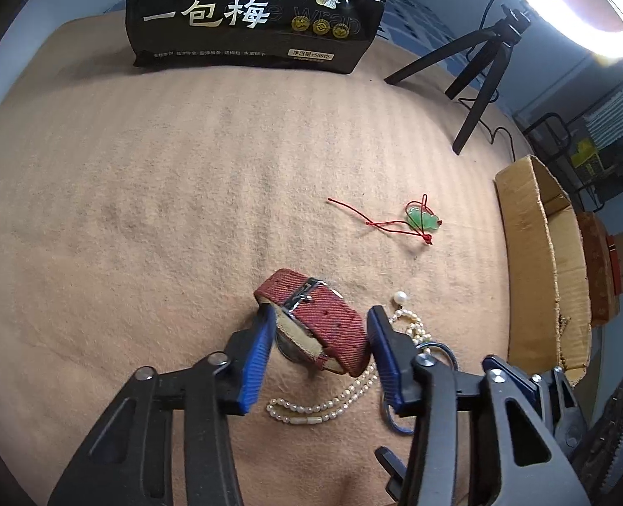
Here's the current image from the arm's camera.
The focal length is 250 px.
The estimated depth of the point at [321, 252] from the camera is 159 mm.
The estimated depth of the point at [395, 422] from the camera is 139 mm.
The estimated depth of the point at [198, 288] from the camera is 131 mm.
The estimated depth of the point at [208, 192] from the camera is 148 mm.
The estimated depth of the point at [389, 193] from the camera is 190 mm.
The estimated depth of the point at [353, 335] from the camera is 98 mm.
